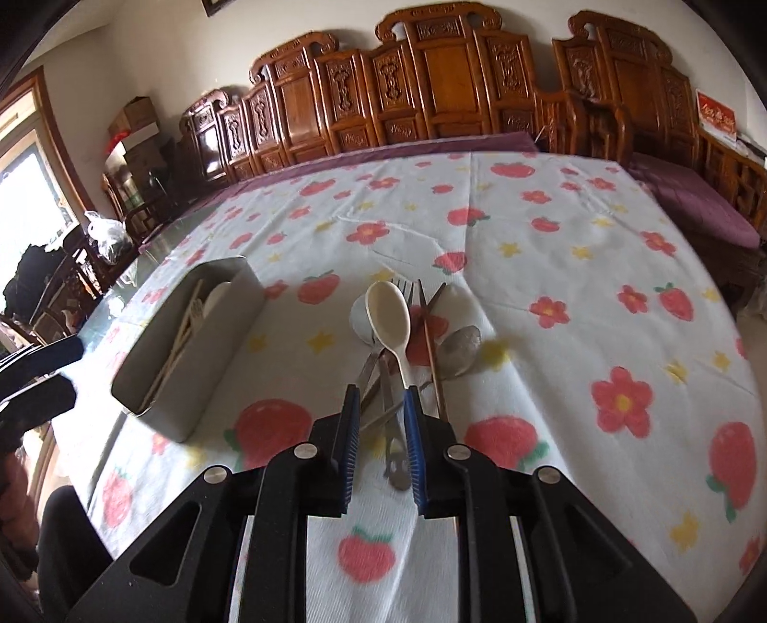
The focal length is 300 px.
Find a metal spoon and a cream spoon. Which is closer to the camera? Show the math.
Metal spoon: at (459, 350), depth ~ 21.3 cm
Cream spoon: at (388, 317), depth ~ 23.7 cm
Comparison: 21.3 < 23.7
Closer to the camera: metal spoon
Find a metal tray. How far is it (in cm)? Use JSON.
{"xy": [191, 384], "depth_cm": 22.1}
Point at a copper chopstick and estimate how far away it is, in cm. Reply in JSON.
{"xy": [431, 355], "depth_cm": 21.6}
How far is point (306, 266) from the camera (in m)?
0.350
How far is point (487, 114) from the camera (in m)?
0.883
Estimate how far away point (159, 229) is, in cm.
129.5
